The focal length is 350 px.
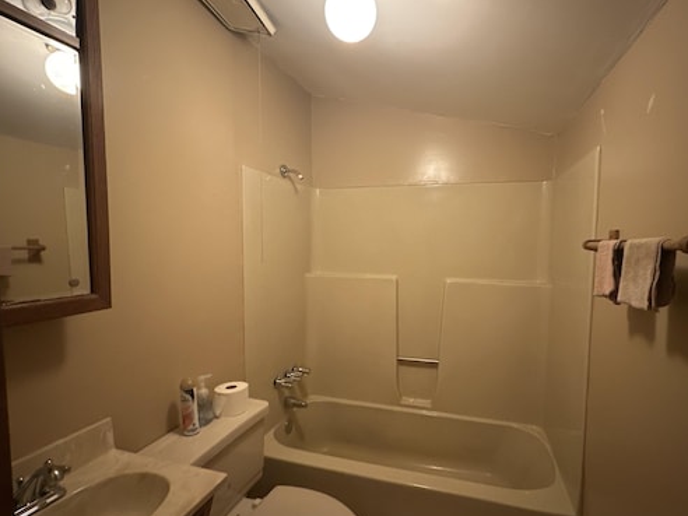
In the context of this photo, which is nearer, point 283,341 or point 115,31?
point 115,31

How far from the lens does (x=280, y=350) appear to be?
7.11ft

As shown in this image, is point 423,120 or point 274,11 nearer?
point 274,11

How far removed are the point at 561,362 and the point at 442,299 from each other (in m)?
0.77

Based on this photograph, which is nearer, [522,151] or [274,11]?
[274,11]

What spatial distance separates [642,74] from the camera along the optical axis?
1021mm

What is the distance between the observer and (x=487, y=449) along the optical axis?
6.95ft

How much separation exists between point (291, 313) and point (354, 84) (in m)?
1.44

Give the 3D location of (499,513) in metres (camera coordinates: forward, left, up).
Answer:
(1.44, -0.69, -1.12)

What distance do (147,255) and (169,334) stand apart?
0.32 m

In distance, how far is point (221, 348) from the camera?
1.64 meters

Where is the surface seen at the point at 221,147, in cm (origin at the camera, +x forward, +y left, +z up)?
(161, 53, 49)

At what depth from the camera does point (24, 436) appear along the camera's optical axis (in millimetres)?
948

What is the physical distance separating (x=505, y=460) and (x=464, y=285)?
1.10 m

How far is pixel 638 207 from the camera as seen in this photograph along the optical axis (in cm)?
103

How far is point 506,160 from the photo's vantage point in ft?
6.95

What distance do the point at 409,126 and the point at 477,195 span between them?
2.09 feet

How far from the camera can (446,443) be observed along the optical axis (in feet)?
7.21

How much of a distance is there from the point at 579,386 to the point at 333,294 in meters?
1.54

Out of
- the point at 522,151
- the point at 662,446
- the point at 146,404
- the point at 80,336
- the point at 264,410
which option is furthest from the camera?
the point at 522,151

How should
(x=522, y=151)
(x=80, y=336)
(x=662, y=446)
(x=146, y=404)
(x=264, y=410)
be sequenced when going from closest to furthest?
(x=662, y=446), (x=80, y=336), (x=146, y=404), (x=264, y=410), (x=522, y=151)

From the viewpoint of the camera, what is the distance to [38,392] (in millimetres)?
972

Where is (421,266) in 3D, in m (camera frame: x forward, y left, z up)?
(2.31, -0.54, -0.06)
